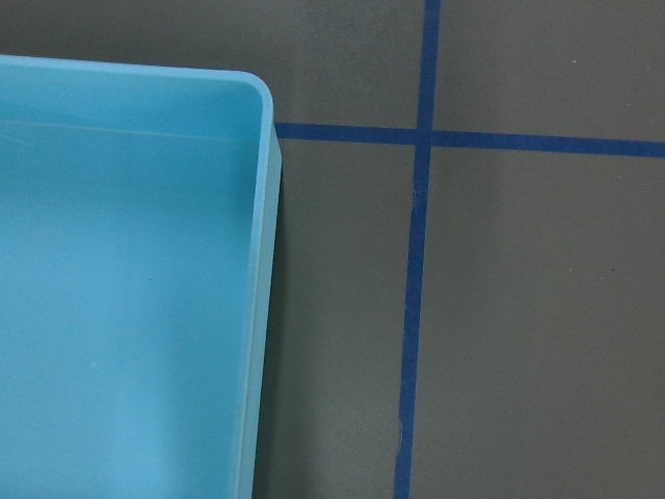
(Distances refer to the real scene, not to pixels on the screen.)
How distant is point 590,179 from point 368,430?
22.1cm

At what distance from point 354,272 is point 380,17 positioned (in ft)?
0.56

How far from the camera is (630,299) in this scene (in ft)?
1.03

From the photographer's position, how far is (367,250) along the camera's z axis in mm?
317

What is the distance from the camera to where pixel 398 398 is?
1.041 ft

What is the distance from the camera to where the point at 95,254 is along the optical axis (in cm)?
31.8

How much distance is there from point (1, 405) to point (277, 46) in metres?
0.30

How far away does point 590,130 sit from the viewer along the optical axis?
0.31 meters

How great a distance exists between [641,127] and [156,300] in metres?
0.34

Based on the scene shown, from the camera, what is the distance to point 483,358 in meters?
0.32

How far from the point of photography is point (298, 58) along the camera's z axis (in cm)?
31.6

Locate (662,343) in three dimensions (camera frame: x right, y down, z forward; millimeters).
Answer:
(216, 63, 313)

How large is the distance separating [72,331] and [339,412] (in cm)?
18.5

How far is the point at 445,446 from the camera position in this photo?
1.039ft

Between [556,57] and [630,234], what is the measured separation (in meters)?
0.12

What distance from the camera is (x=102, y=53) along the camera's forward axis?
1.047 ft

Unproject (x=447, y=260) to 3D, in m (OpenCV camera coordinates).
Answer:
(0.075, 0.008, 0.316)

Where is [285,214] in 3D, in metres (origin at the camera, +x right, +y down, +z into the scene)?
(-0.031, -0.022, 0.317)
